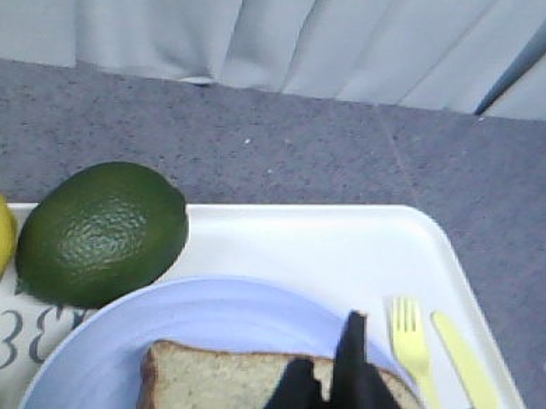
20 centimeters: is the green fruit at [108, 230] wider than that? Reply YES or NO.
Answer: NO.
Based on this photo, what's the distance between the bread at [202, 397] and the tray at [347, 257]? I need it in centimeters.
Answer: 17.8
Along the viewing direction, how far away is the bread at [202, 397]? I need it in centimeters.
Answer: 30.9
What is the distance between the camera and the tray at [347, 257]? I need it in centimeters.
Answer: 46.1
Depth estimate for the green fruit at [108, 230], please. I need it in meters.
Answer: 0.318
